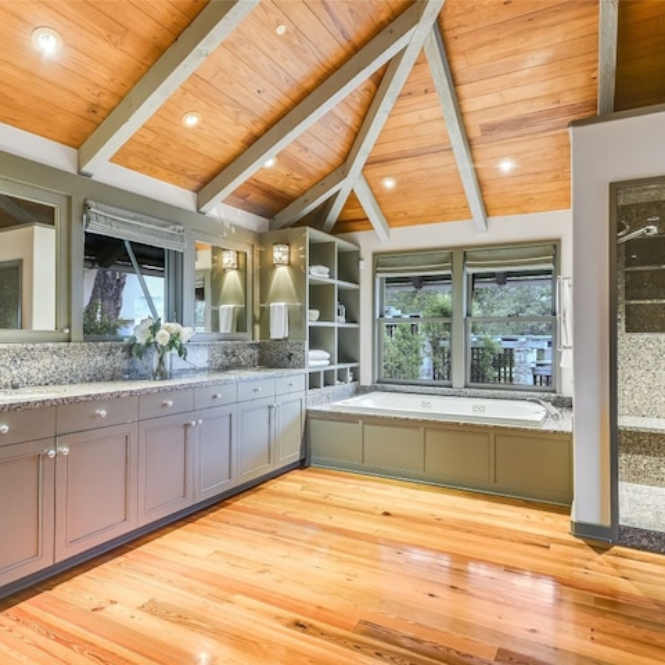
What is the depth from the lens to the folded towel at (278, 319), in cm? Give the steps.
Opposite edges: (279, 303), (279, 339)
Real size across the line of sight ≈ 34.7 cm
Size in pixels = 339 − 303 = 36 px
Focal length ≈ 470 px
Distance from the camera = focal length × real size / size in pixels = 470 × 34.7 / 36 = 453.0 cm
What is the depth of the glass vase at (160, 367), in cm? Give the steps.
Opposite edges: (160, 351), (159, 380)
Real size across the line of sight ≈ 20.8 cm
Size in pixels = √((160 − 159)² + (380 − 351)²) = 29 px
Distance from the camera = focal length × real size / size in pixels = 470 × 20.8 / 29 = 337.1 cm
